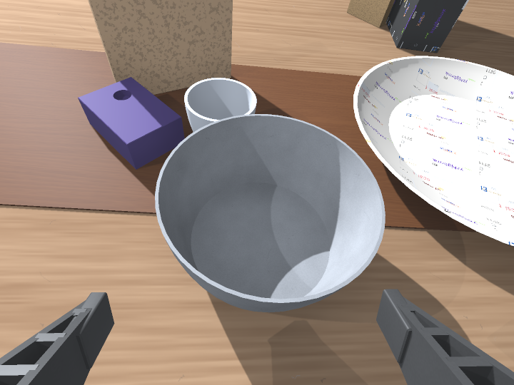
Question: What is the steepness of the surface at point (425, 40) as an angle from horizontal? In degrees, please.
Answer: 90

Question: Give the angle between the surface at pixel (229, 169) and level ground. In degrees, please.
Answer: 75

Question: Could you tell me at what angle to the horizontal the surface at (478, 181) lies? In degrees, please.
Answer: 0

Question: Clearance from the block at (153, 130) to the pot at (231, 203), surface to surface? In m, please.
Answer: 0.060

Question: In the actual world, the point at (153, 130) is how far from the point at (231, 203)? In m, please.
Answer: 0.090

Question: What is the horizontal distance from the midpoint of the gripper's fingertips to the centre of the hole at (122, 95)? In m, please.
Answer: 0.229

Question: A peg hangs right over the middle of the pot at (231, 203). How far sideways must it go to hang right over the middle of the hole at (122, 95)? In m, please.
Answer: 0.181

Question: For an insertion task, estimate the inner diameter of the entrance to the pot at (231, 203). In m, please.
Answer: 0.130

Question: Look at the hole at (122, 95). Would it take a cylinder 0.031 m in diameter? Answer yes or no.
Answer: No

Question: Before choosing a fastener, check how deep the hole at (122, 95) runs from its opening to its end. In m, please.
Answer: 0.007

